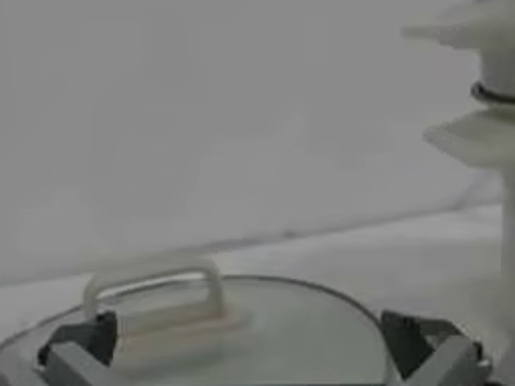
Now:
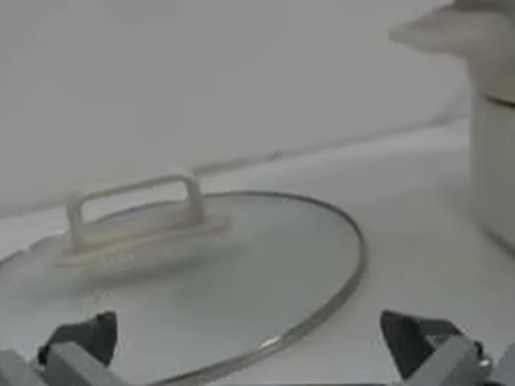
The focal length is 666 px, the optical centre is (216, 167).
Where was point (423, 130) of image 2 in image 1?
[441, 215]
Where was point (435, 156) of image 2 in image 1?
[456, 246]
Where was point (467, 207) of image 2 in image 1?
[495, 309]
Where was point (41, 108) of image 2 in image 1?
[55, 178]
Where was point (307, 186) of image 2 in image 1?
[326, 273]
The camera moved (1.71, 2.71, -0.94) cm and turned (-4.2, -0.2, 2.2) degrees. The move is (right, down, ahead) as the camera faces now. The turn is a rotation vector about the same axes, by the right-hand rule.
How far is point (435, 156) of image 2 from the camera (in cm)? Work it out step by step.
Same point in image 1: (456, 246)
Lens distortion: small
Corrected for the turn = (456, 246) rotated by (4.2, 0.2, -2.2) degrees = (459, 188)
Parallax in y = 188 - 156 = 32 px
Pixels from centre = 188 - 167 = 21 px
Depth = (focal length * move down - pixels from centre * move ahead) / parallax = (666 * 2.71 - 21 * (-0.94)) / 32 = (1804.86 - (-19.74)) / 32 = 1824.6 / 32 = 57.0 cm
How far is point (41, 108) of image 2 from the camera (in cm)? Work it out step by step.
Same point in image 1: (55, 178)
Lens distortion: small
Corrected for the turn = (55, 178) rotated by (4.2, 0.2, -2.2) degrees = (57, 135)
Parallax in y = 135 - 108 = 27 px
Pixels from centre = 135 - 167 = -32 px
Depth = (focal length * move down - pixels from centre * move ahead) / parallax = (666 * 2.71 - (-32) * (-0.94)) / 27 = (1804.86 - 30.08) / 27 = 1774.78 / 27 = 65.7 cm
